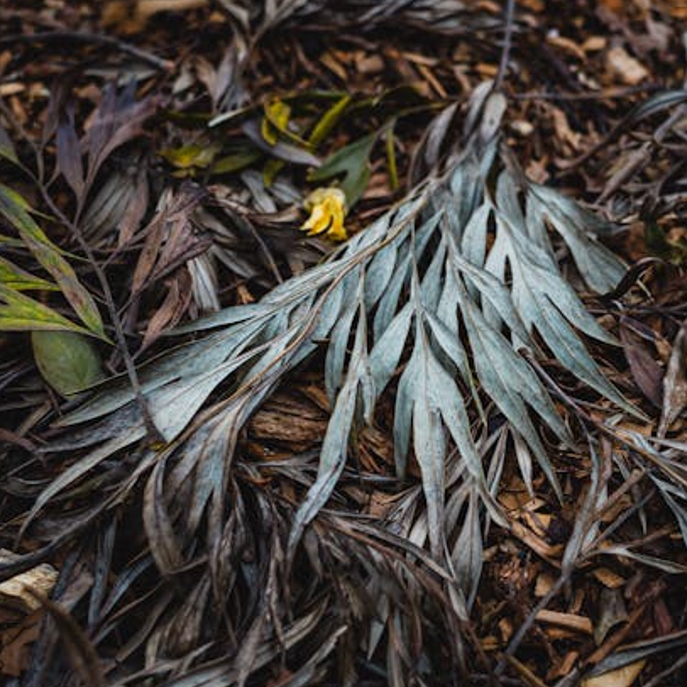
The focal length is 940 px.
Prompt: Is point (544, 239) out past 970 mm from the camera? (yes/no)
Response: No

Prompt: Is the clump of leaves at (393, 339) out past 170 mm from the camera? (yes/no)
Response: Yes

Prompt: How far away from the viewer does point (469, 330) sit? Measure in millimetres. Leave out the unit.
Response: 373

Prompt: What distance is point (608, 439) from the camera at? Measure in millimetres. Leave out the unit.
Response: 355

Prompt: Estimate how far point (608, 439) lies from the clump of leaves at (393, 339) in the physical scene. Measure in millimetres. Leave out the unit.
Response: 91

